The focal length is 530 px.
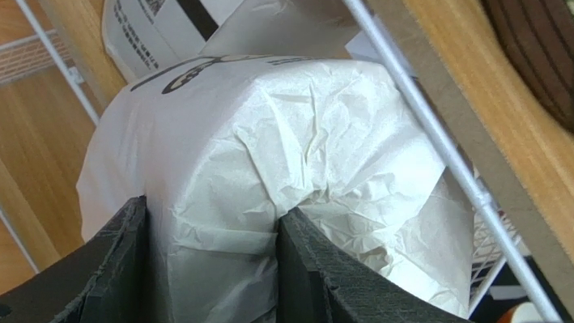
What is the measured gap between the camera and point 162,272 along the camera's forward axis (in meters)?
0.12

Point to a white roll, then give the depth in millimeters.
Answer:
(299, 142), 127 millimeters

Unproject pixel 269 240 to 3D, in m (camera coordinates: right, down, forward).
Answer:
(-0.005, 0.019, 0.126)

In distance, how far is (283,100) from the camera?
0.12 m

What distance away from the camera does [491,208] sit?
145 millimetres

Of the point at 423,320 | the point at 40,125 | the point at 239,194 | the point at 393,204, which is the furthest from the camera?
the point at 40,125

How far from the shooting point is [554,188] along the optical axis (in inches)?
5.76

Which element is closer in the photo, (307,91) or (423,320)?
(423,320)

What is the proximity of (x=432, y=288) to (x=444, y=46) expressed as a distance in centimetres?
6.4

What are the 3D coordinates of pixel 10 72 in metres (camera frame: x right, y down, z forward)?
(-0.261, -0.084, 0.465)

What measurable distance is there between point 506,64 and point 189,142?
3.68 inches

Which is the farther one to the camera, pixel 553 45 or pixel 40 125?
pixel 40 125

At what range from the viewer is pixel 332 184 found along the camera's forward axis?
134 millimetres

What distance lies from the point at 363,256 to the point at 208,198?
0.148 feet

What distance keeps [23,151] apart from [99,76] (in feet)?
0.79

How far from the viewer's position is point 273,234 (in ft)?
0.41

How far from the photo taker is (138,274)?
4.20 inches

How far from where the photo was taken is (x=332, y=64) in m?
0.13
